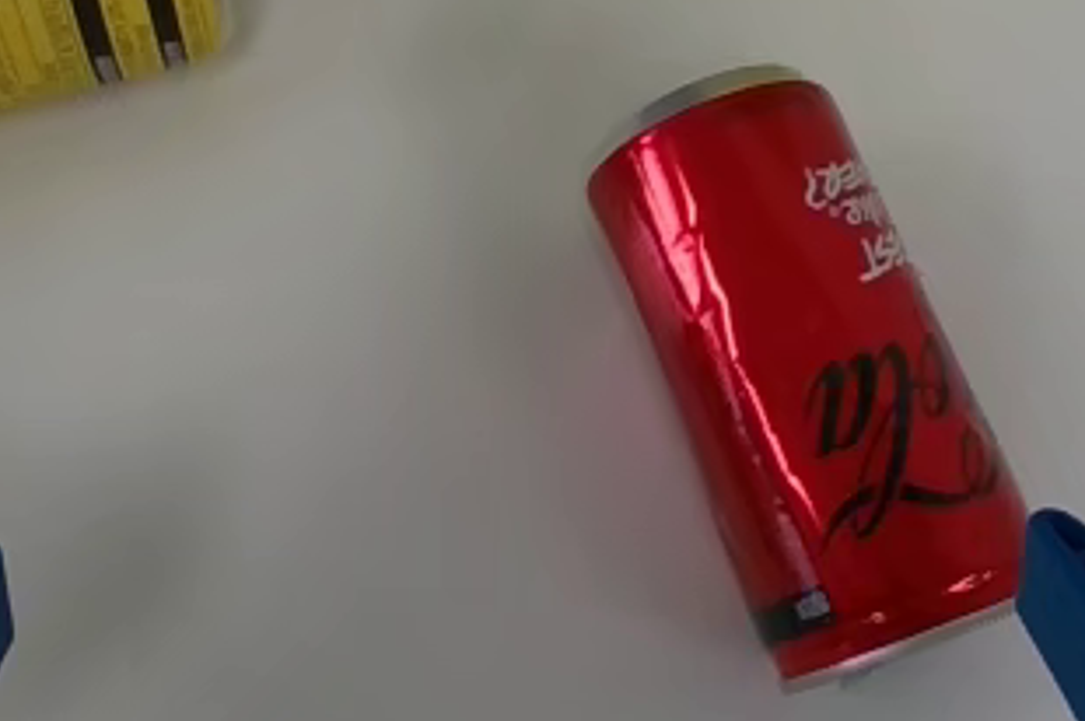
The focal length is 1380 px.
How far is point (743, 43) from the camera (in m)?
0.32
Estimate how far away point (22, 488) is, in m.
0.26
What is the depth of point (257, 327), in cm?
27.8
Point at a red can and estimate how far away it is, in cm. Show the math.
Position in the image: (810, 372)
Endpoints: (700, 81), (919, 642)
Size in pixels = sqrt((919 - 700)**2 + (642 - 81)**2) = 602 px
True size ~ 10.2 cm
Distance from the camera = focal length * true size / size in pixels = 1380 * 10.2 / 602 = 23.4 cm
